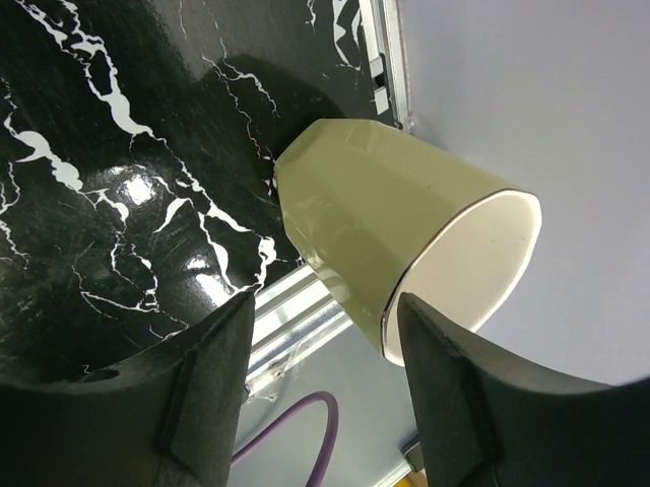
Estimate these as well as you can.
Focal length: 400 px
TCP to the pale yellow cup at (389, 215) along tool axis = 0.6 inches
the pale yellow cup at (389, 215) left-right relation to gripper = right
